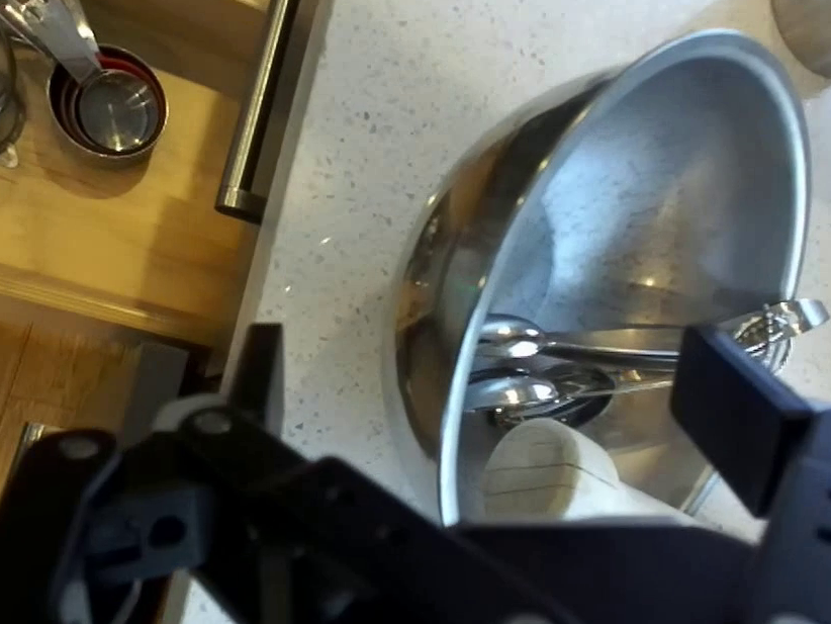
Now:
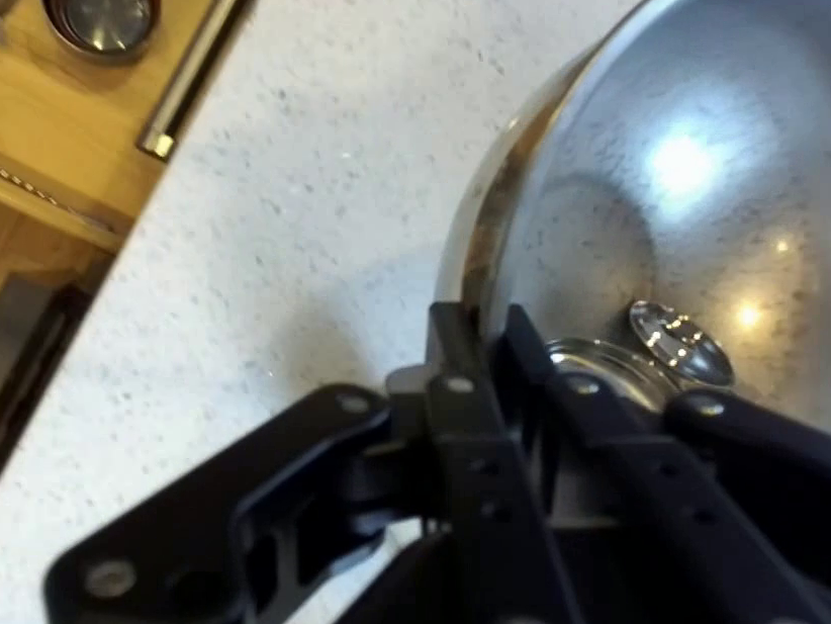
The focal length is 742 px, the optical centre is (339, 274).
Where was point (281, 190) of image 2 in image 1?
[388, 198]
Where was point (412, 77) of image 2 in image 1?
[474, 75]
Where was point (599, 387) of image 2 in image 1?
on the gripper
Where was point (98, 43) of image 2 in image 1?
[115, 145]
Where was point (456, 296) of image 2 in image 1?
moved
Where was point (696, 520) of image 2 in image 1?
on the gripper
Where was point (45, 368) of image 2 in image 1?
hidden
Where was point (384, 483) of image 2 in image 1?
on the gripper
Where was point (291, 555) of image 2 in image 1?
on the gripper
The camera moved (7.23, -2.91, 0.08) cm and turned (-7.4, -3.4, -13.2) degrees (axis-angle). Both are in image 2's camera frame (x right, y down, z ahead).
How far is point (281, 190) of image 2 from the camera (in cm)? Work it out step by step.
Match in image 1: (388, 198)
Lens distortion: small
With the camera's turn undone = (388, 198) rotated by (7.4, 3.4, 13.2) degrees = (461, 118)
Parallax in x = 461 - 281 = 180 px
Pixels from centre = 461 - 339 = 122 px
Depth = (focal length × move right - pixels from centre × move ahead) / parallax = (742 × 7.23 - 122 × 0.08) / 180 = (5364.66 - 9.76) / 180 = 5354.9 / 180 = 29.7 cm
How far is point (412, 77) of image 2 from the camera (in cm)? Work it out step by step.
Match in image 1: (474, 75)
Lens distortion: small
With the camera's turn undone = (474, 75) rotated by (7.4, 3.4, 13.2) degrees = (582, 9)
Parallax in x = 582 - 412 = 170 px
Pixels from centre = 582 - 339 = 243 px
Depth = (focal length × move right - pixels from centre × move ahead) / parallax = (742 × 7.23 - 243 × 0.08) / 170 = (5364.66 - 19.44) / 170 = 5345.22 / 170 = 31.4 cm
